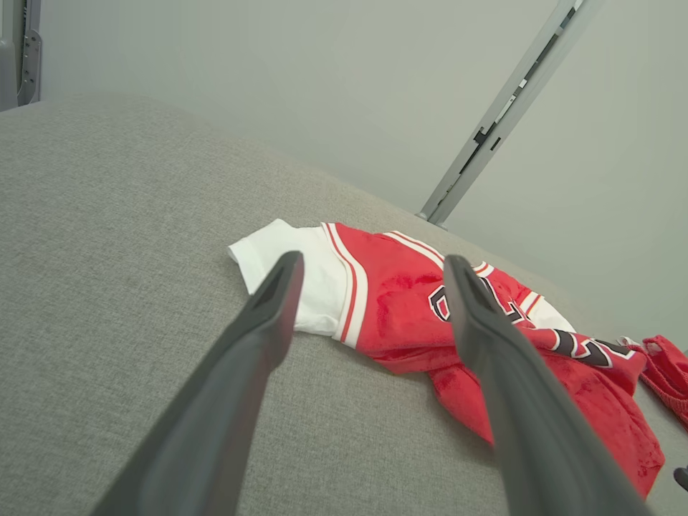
Say the depth of the point at (491, 244).
A) 146.9 cm
B) 97.5 cm
=> B
Say the depth of the point at (309, 127).
A) 84.0 cm
B) 197.3 cm
C) 128.7 cm
D) 54.8 cm
=> A
Say the depth of the point at (157, 180).
A) 20.5 cm
B) 32.4 cm
=> B
Say the depth of the point at (546, 410).
A) 4.2 cm
B) 6.1 cm
=> B
Say the depth of the point at (16, 130).
A) 31.1 cm
B) 22.1 cm
=> A
Say the depth of the point at (37, 125).
A) 17.6 cm
B) 32.8 cm
C) 61.1 cm
=> B
Where along the depth axis is the point at (606, 168), counting from the camera?
A) 82.8 cm
B) 43.4 cm
C) 158.0 cm
=> A
What's the spatial distance between the point at (491, 244) and the point at (546, 410)?
A) 400.4 cm
B) 49.6 cm
C) 199.5 cm
D) 99.4 cm
=> D
